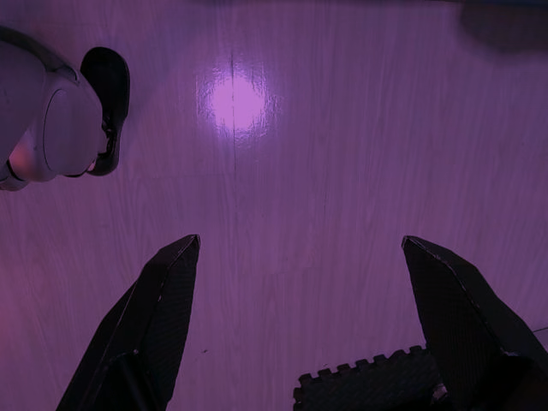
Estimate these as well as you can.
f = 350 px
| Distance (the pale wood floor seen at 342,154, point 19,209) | 55.6 centimetres. |
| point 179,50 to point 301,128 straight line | 23.5 centimetres. |
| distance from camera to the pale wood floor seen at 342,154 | 63.9 centimetres. |
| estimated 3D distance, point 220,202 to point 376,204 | 30.3 centimetres. |
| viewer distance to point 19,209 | 56.3 centimetres. |
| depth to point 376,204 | 68.3 centimetres. |
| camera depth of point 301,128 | 61.2 centimetres. |
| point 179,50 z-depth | 53.8 centimetres. |
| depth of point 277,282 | 69.7 centimetres. |
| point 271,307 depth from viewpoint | 71.0 centimetres. |
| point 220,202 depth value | 62.5 centimetres. |
